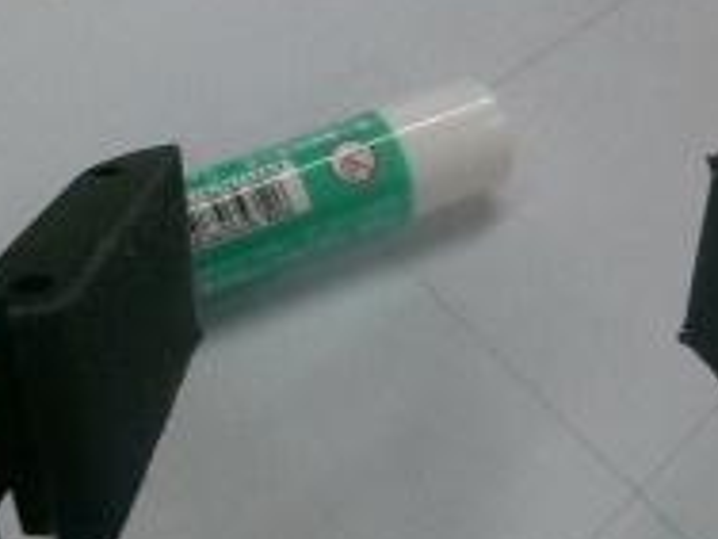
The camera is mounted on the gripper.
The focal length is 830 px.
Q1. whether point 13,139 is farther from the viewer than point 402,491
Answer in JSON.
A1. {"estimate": true}

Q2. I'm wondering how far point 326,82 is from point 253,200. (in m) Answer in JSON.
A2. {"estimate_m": 0.059}

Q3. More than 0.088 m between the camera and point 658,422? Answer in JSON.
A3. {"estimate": true}

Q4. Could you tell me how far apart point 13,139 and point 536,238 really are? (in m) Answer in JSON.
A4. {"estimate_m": 0.124}

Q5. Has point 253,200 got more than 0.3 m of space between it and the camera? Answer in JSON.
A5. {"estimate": false}

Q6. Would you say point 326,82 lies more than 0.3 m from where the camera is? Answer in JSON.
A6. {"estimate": false}

